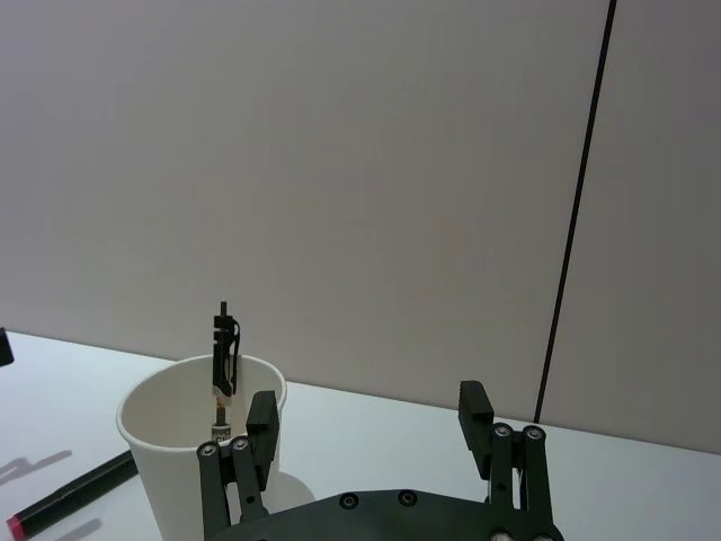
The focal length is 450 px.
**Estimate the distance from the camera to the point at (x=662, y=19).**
I'd say 27.1 centimeters.

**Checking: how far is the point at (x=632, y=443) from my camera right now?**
Estimated at 37.1 centimeters.

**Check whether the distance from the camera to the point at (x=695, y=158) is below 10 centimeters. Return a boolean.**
false

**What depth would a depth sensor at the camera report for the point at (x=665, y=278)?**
Approximately 32.1 centimeters.

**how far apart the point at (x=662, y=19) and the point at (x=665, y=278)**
Just about 17.2 centimeters.

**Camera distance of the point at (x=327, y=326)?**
Roughly 41.8 centimeters.

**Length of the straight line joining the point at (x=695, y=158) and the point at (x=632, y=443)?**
23.4 centimeters

